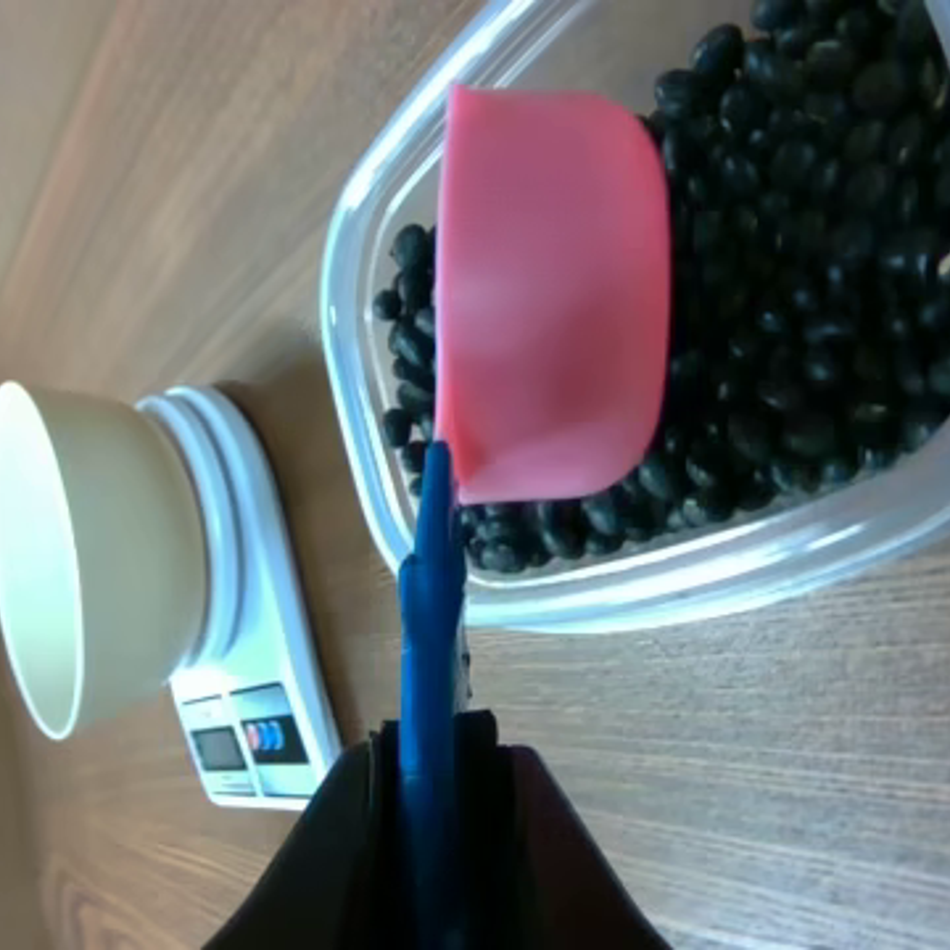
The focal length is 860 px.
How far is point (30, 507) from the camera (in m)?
0.465
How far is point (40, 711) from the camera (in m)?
0.417
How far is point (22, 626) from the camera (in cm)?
45.6
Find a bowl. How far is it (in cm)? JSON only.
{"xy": [539, 43], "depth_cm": 16.6}
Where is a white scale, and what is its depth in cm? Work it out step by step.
Pixel: (246, 684)
Edges: (174, 392), (278, 809)
Size in pixels = √((278 - 174)² + (809 - 392)²) = 430 px
Actual size ≈ 21.1 cm
Distance = focal length · actual size / size in pixels = 860 · 21.1 / 430 = 42.2 cm
